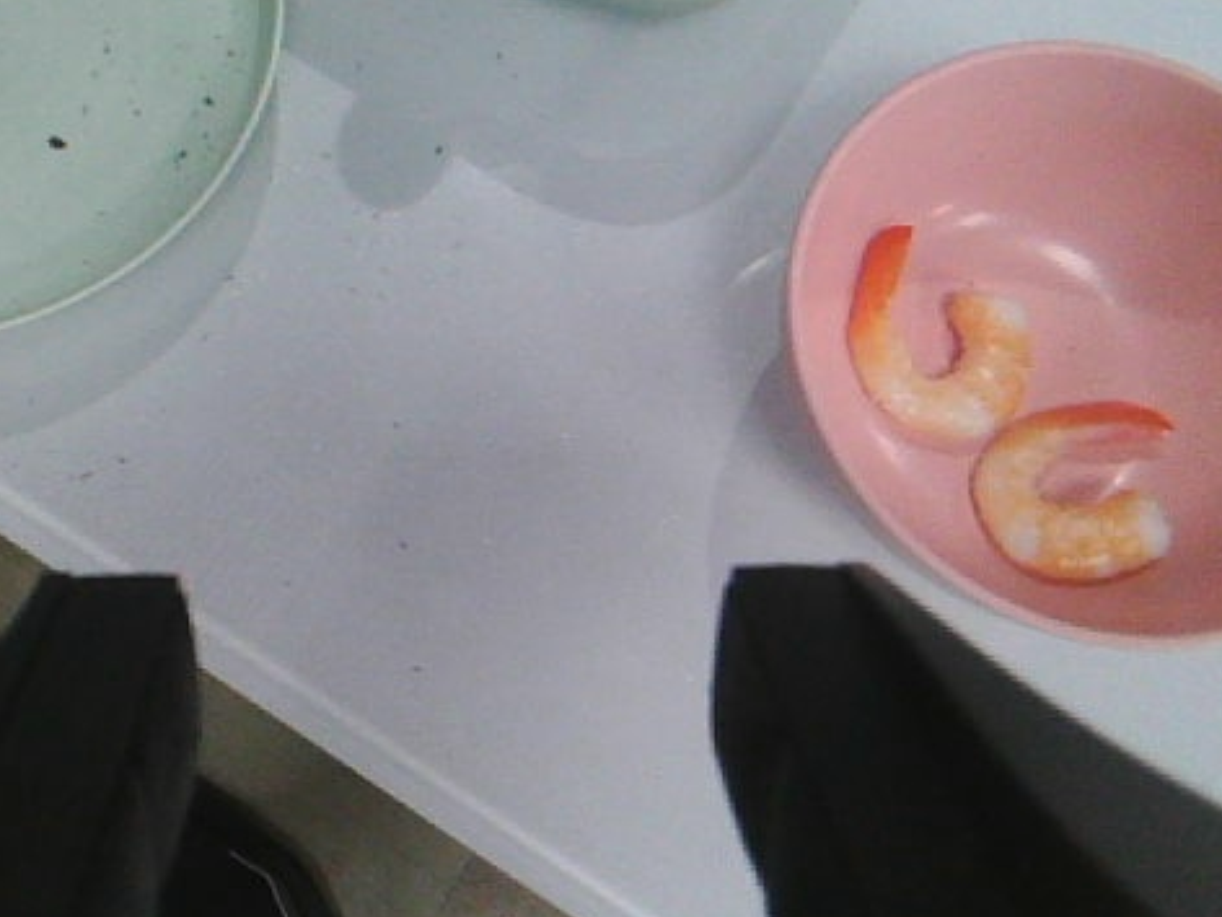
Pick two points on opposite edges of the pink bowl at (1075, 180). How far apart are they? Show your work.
True span ≈ 13.0 cm
Opposite edges: (1026, 45), (1026, 617)
Span in the image = 617 − 45 = 572 px
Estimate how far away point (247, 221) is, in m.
0.338
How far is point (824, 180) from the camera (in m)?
0.279
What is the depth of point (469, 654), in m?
0.306
